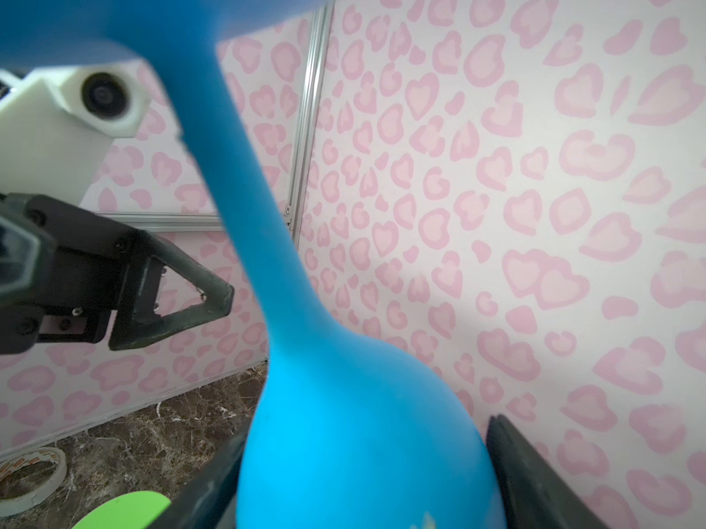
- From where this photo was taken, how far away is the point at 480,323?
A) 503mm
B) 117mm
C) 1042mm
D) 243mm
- A
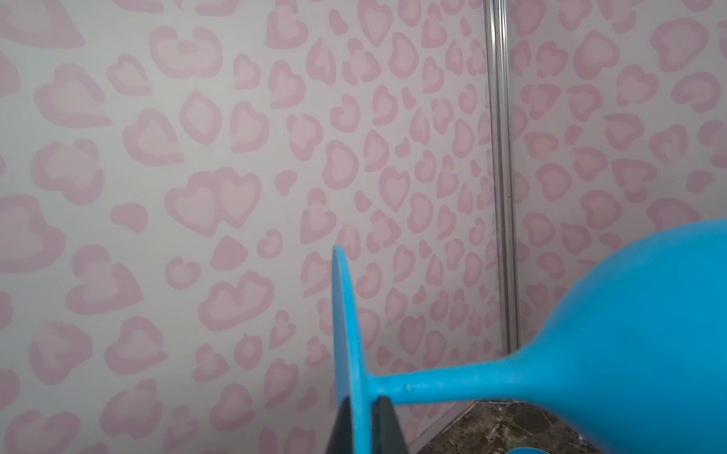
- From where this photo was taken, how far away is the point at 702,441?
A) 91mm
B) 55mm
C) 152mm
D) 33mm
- A
